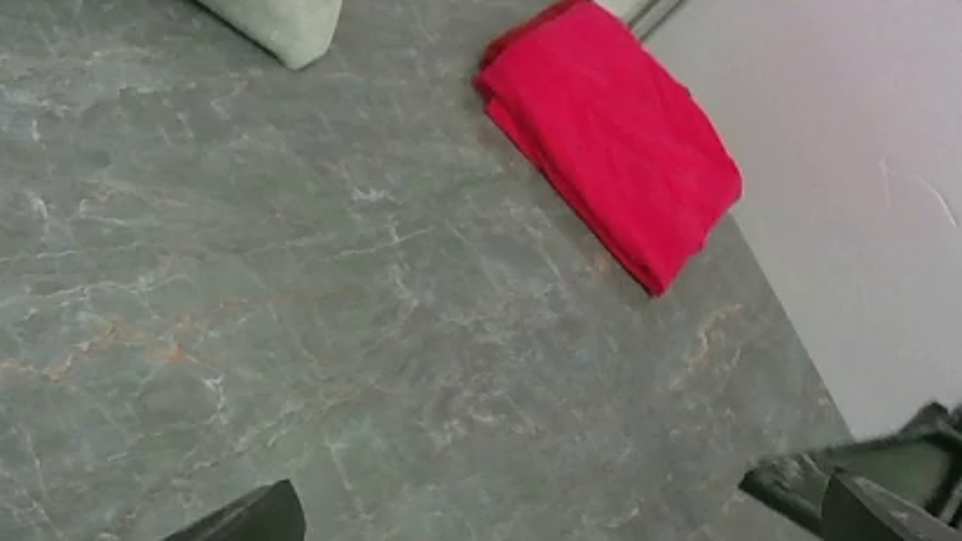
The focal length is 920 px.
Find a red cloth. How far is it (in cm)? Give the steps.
Pixel: (609, 141)
Opposite edges: (521, 29), (709, 237)
Span in pixels = √((709 - 521)² + (237 - 29)²) = 280 px
True span ≈ 22.7 cm
Depth = focal length · true span / span in pixels = 920 · 22.7 / 280 = 74.6 cm
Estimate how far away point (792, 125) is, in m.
0.910
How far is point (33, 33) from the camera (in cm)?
42.3
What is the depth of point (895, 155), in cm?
84.9
